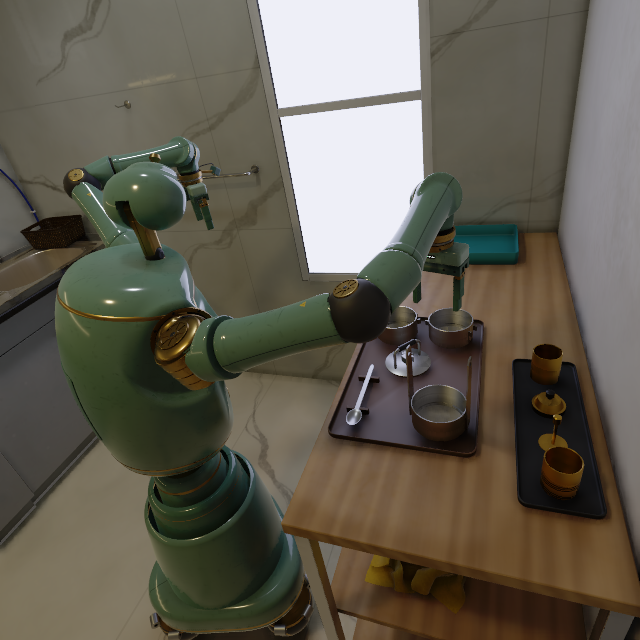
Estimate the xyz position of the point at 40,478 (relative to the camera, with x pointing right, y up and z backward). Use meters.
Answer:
(-1.207, -0.685, -1.915)

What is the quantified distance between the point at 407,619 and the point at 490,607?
7.02 inches

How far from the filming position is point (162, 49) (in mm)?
1668

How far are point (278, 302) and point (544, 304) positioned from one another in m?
1.260

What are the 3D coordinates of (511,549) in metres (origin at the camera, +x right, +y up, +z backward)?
(0.297, -0.356, -0.688)

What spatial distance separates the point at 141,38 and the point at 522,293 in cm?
164.3

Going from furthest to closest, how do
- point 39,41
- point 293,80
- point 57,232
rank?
point 57,232 > point 39,41 > point 293,80

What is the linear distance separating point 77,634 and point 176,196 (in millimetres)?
1526

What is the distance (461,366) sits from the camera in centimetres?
105.4

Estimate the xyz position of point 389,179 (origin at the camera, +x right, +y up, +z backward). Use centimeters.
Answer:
(26.4, 53.5, -168.7)

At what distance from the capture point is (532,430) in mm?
866

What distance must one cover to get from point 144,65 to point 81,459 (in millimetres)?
1788

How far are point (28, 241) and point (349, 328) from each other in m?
2.223

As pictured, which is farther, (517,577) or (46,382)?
(46,382)

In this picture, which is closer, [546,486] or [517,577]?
[517,577]

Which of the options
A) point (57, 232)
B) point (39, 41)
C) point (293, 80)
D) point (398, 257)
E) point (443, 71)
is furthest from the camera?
point (57, 232)

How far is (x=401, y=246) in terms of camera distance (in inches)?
25.68

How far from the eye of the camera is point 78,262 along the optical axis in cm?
88.6

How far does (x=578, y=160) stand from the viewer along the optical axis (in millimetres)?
1267

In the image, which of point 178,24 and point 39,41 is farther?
point 39,41

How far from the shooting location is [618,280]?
82.0 centimetres

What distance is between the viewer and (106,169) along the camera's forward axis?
120.4 cm

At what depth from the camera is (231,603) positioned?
3.993 ft
